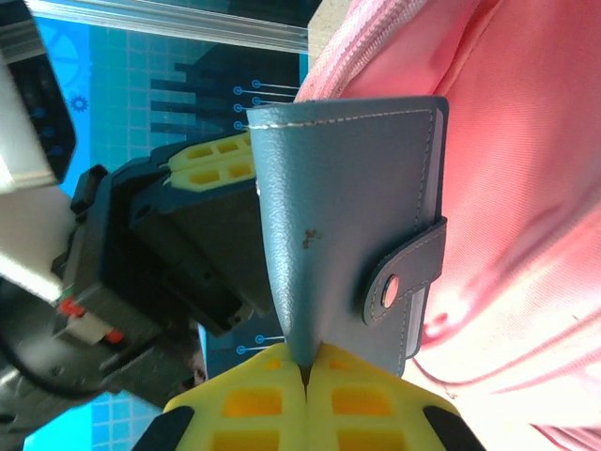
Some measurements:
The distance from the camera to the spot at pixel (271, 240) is 7.4 cm.
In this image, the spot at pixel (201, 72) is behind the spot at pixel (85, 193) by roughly 60.4 cm.
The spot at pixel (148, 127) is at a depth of 71.6 cm.
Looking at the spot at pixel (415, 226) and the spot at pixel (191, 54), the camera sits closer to the spot at pixel (415, 226).
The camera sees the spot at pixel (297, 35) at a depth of 77.7 cm.
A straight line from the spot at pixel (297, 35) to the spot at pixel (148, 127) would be 36.4 cm long.
